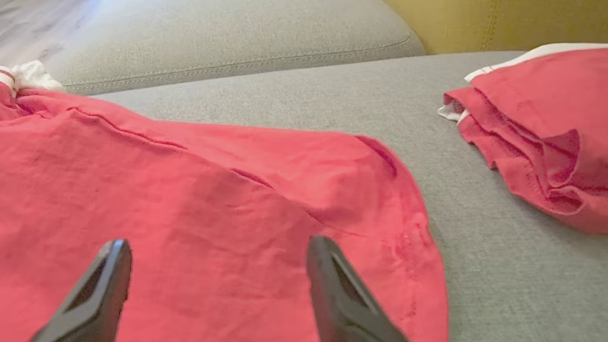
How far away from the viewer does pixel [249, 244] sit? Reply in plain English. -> Approximately 19.2 cm.
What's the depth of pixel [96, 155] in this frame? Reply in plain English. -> Depth: 19.6 cm.
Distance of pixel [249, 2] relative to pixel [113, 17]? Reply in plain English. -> Approximately 23.2 cm.
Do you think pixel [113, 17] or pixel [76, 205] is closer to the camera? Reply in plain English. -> Should be pixel [76, 205].
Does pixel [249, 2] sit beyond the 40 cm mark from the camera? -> Yes
